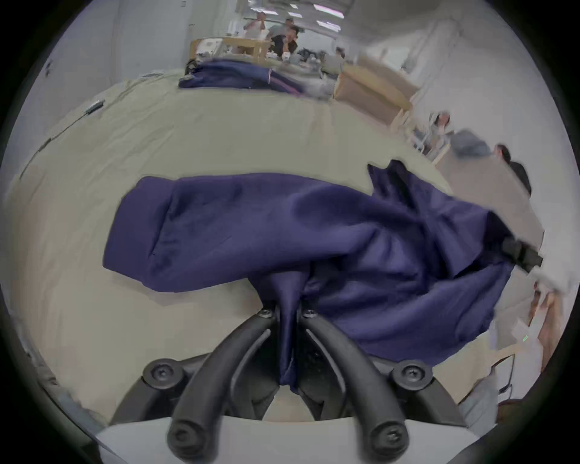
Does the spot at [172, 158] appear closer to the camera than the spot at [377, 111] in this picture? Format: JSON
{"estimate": true}
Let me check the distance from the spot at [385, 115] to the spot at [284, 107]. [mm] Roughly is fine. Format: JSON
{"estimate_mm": 940}
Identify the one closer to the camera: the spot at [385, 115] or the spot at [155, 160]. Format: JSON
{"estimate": "spot at [155, 160]"}
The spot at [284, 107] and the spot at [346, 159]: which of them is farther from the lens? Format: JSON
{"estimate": "spot at [284, 107]"}
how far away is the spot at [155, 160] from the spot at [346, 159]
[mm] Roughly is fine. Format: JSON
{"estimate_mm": 333}
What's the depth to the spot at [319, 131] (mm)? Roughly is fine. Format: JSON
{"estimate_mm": 353}
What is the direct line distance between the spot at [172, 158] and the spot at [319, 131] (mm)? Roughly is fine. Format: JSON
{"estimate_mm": 314}
